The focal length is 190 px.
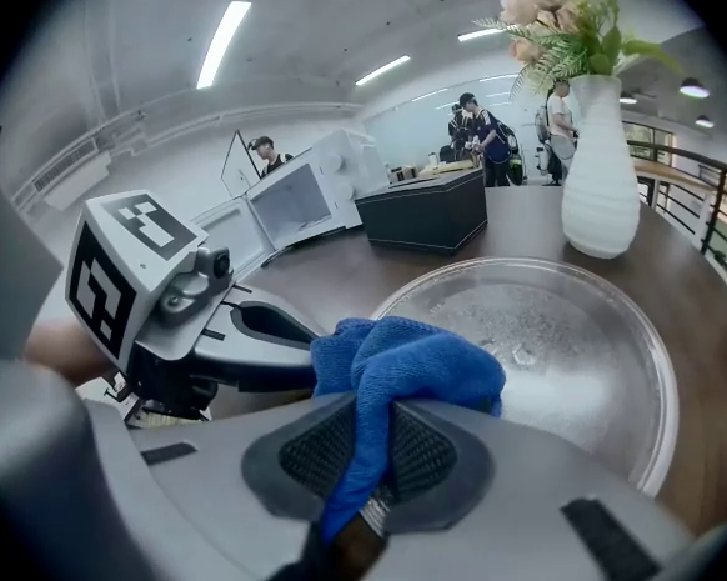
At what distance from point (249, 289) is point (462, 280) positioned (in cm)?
21.1

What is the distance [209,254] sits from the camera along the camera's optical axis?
0.109 meters

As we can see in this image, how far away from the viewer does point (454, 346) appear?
0.102 metres

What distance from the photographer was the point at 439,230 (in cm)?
24.3

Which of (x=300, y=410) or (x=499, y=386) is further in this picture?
(x=499, y=386)

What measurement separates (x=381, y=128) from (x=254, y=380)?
17.536 feet

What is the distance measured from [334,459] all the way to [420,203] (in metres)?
0.279

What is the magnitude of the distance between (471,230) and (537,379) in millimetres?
233

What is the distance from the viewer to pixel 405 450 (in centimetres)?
7.6

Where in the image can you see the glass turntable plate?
(587, 355)

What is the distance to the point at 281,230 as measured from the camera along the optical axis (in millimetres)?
715

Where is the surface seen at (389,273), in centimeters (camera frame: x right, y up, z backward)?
(3.7, 2.6, -27.3)

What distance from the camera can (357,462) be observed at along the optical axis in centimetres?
8.7

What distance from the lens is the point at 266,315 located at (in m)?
0.147

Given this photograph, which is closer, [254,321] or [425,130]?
[254,321]

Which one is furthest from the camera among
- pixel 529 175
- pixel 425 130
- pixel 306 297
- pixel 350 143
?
pixel 425 130

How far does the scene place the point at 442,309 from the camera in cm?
17.0

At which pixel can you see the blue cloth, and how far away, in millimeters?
[410, 364], 95 millimeters

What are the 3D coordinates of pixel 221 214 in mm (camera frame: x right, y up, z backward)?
(-456, 248, -510)
